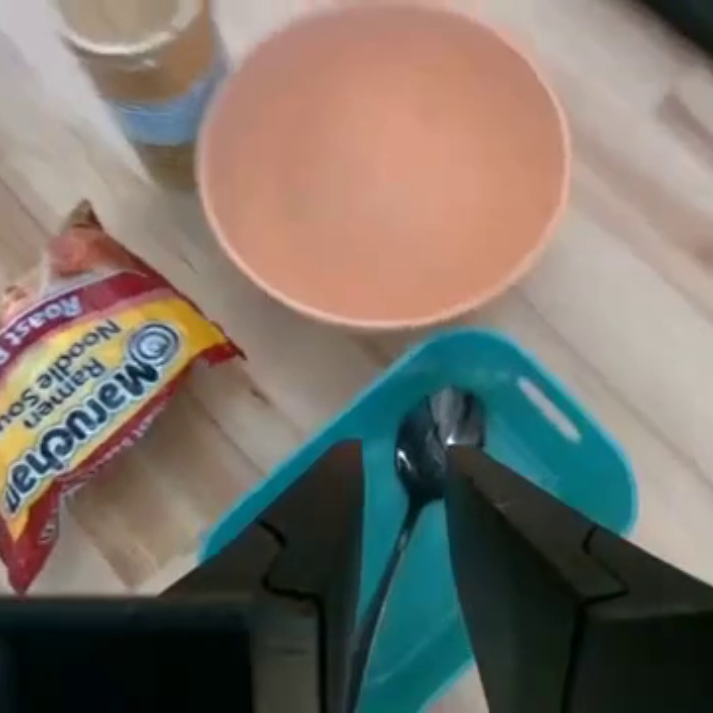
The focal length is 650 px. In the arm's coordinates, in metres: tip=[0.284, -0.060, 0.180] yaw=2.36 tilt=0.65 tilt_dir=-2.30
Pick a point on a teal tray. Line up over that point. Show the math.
Teal tray: pixel (547, 438)
Going straight down, the gripper lands at: (386, 518)
Error right in the image ~ 0.068 m
Error up in the image ~ 0.032 m
Image right, in the arm's axes = (cos(yaw), sin(yaw)) = (cos(2.36), sin(2.36)) = (-0.710, 0.704)
Image up, in the arm's axes = (-sin(yaw), cos(yaw)) = (-0.704, -0.710)
Move = error right * image right + error up * image up = 0.068 * (-0.710, 0.704) + 0.032 * (-0.704, -0.710) = (-0.071, 0.025) m
New position = tip + move = (0.284, -0.060) + (-0.071, 0.025) = (0.213, -0.035) m
Length of the move = sqrt((-0.071)**2 + 0.025**2) = 0.075 m
Already lined up (within 0.02 m)? 0.075 >= 0.02, so no
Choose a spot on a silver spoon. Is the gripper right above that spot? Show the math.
Silver spoon: pixel (440, 424)
Going straight down, the gripper lands at: (386, 518)
Error right in the image ~ 0.023 m
Error up in the image ~ 0.039 m
Image right, in the arm's axes = (cos(yaw), sin(yaw)) = (cos(2.36), sin(2.36)) = (-0.710, 0.704)
Image up, in the arm's axes = (-sin(yaw), cos(yaw)) = (-0.704, -0.710)
Move = error right * image right + error up * image up = 0.023 * (-0.710, 0.704) + 0.039 * (-0.704, -0.710) = (-0.044, -0.011) m
New position = tip + move = (0.284, -0.060) + (-0.044, -0.011) = (0.240, -0.071) m
Length of the move = sqrt((-0.044)**2 + (-0.011)**2) = 0.045 m
Lined up (within 0.02 m)? 0.045 >= 0.02, so no
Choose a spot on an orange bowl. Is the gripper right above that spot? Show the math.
Orange bowl: pixel (383, 149)
Going straight down, the gripper lands at: (386, 518)
Error right in the image ~ -0.001 m
Error up in the image ~ 0.177 m
Image right, in the arm's axes = (cos(yaw), sin(yaw)) = (cos(2.36), sin(2.36)) = (-0.710, 0.704)
Image up, in the arm's axes = (-sin(yaw), cos(yaw)) = (-0.704, -0.710)
Move = error right * image right + error up * image up = -0.001 * (-0.710, 0.704) + 0.177 * (-0.704, -0.710) = (-0.124, -0.126) m
New position = tip + move = (0.284, -0.060) + (-0.124, -0.126) = (0.160, -0.186) m
Length of the move = sqrt((-0.124)**2 + (-0.126)**2) = 0.177 m
Lined up (within 0.02 m)? 0.177 >= 0.02, so no
